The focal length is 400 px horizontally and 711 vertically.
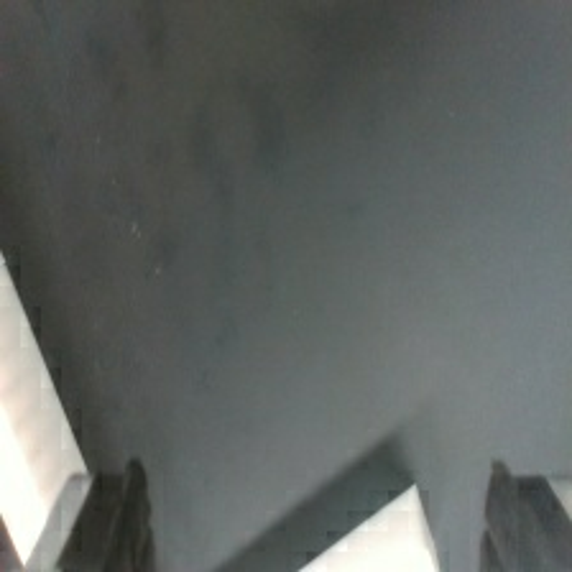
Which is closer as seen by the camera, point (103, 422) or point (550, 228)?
point (550, 228)

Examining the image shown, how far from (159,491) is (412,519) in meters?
0.13

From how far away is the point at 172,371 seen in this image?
0.20 m

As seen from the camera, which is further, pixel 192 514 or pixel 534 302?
pixel 192 514

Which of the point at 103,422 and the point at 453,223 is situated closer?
the point at 453,223

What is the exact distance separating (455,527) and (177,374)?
0.14 meters

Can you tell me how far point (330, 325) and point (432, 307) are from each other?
1.79 inches

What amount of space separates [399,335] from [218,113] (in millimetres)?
98

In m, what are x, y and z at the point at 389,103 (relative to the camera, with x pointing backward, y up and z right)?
(-0.170, 0.042, 0.042)

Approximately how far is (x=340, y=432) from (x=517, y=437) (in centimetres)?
7.9

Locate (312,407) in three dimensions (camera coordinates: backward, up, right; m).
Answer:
(-0.192, -0.034, 0.011)

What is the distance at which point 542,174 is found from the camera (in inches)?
6.58

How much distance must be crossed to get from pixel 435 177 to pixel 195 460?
136 millimetres

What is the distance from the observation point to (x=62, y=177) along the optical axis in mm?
188

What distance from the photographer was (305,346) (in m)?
0.19

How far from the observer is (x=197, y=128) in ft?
0.59

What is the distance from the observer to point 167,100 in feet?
0.59

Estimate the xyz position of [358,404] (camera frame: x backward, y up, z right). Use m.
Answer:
(-0.189, -0.033, 0.032)

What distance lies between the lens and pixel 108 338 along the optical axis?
19.6 cm

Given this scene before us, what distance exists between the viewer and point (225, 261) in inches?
7.30

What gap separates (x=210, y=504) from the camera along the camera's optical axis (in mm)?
204
